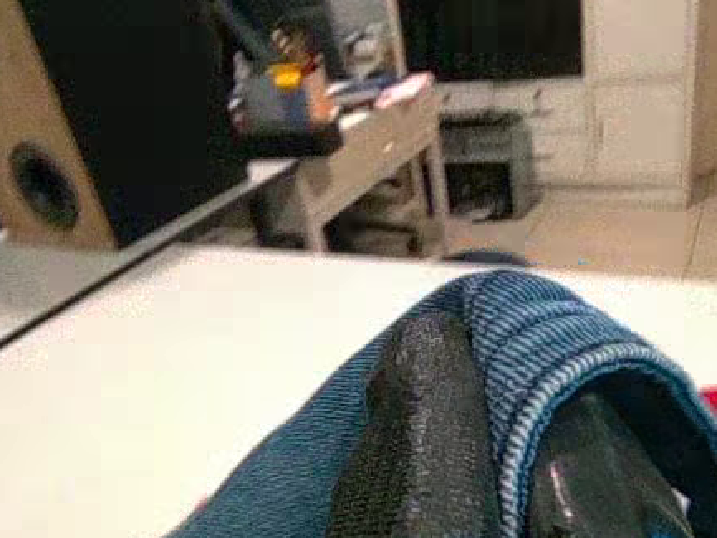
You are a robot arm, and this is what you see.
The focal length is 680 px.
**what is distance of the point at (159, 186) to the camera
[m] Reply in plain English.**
Around 0.907 m.

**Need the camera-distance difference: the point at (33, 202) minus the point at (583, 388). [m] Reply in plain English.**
Looks like 0.842 m.

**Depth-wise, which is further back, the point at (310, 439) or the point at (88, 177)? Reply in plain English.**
The point at (88, 177), it's more distant.

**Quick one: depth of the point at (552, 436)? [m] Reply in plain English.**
Maybe 0.063 m.

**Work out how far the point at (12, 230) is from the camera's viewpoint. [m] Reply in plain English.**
Somewhere near 0.967 m.

